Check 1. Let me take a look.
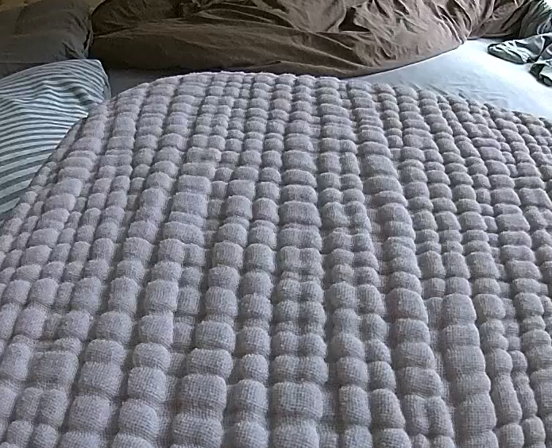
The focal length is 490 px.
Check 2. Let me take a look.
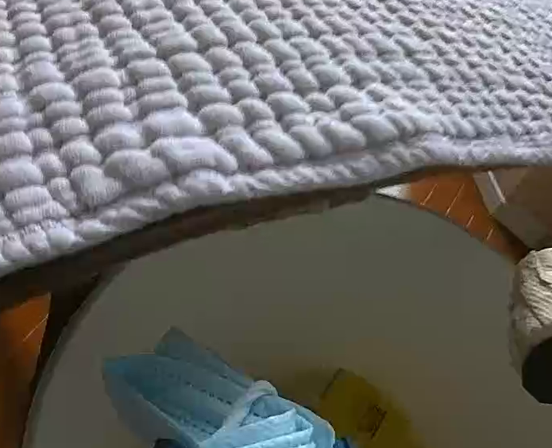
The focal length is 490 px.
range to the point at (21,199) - 102 mm
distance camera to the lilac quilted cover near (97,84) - 131 mm
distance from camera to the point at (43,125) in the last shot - 118 mm
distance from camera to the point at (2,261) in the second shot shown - 92 mm
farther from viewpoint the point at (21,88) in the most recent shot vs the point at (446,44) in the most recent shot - the point at (446,44) in the most recent shot
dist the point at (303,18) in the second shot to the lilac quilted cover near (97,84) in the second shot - 85 mm
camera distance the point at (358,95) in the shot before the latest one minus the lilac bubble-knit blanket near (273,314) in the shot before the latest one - 103 mm
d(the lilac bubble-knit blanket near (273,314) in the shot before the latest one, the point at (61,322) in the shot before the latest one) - 61 mm
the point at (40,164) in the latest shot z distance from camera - 110 mm
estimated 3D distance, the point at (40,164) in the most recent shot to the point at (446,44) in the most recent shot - 171 mm
